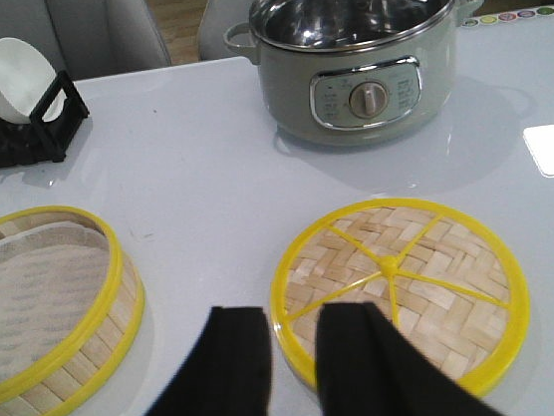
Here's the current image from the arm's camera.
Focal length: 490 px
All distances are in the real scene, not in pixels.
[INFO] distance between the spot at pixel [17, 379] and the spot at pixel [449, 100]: 56.7 centimetres
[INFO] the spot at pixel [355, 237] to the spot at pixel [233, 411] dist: 39.6 centimetres
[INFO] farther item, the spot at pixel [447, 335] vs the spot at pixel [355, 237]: the spot at pixel [355, 237]
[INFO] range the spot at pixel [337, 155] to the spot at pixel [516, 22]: 38.7 centimetres
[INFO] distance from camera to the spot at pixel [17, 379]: 38.0 centimetres
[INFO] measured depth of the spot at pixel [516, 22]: 74.6 centimetres
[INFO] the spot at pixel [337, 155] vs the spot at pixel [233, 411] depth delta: 52.8 centimetres
